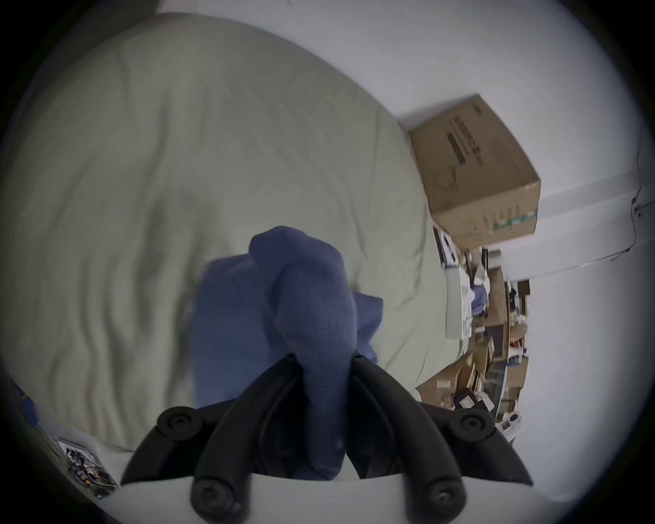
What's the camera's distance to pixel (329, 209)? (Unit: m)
0.333 m
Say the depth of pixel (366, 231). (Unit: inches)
15.3 in
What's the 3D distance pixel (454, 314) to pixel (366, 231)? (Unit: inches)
20.1 in
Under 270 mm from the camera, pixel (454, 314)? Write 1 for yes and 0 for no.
0
